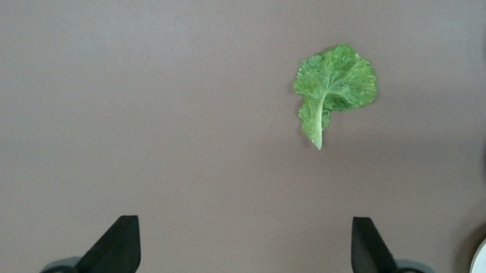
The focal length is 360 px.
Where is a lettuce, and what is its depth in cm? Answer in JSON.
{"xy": [336, 79], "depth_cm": 59.2}
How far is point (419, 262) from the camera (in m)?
0.650
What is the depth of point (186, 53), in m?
0.599
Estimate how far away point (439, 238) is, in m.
0.644
